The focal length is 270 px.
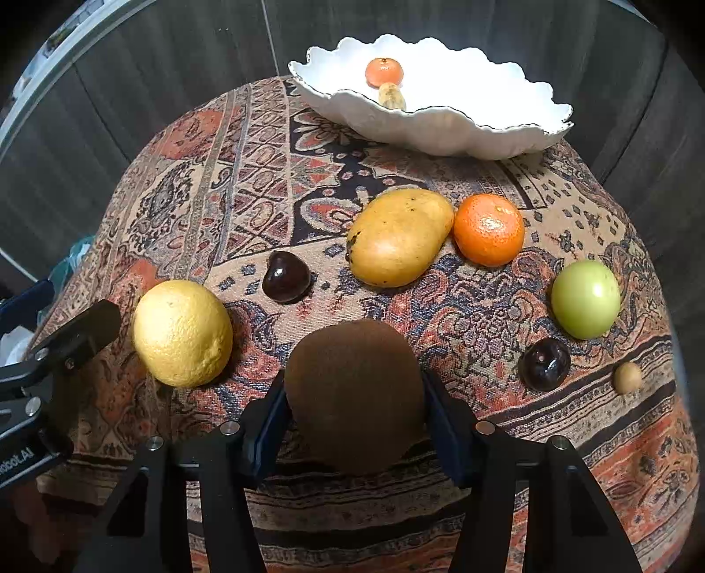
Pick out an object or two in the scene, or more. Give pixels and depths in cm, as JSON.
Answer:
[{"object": "mandarin", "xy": [384, 70], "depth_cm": 23.1}, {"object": "scalloped white bowl", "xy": [462, 132], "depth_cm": 14.0}, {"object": "pebbly lemon", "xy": [182, 333], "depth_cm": 10.2}, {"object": "small yellowish fruit", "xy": [392, 97], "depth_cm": 19.1}, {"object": "fuzzy brown kiwi", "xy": [355, 392], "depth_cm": 8.8}]

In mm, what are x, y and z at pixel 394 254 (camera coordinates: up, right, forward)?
(23, 18, 127)

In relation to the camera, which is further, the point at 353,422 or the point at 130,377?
the point at 130,377

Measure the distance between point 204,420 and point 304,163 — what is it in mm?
203

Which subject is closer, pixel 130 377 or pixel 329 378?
pixel 329 378

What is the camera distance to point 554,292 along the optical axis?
131 millimetres

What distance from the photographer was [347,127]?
0.230 m

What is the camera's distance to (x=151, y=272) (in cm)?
16.6

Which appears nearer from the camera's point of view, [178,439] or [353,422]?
[353,422]

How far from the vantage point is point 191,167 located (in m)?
0.219

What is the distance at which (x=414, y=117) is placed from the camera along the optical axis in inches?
5.46

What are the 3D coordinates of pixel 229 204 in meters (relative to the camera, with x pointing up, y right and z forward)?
(0.078, -0.101, 0.190)

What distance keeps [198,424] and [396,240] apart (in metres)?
0.145

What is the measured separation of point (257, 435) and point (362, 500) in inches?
2.72

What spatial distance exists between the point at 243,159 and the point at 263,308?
16.3 centimetres

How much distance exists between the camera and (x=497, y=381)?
0.416 ft

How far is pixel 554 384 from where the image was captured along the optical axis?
108 mm

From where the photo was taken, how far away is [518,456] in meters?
0.063
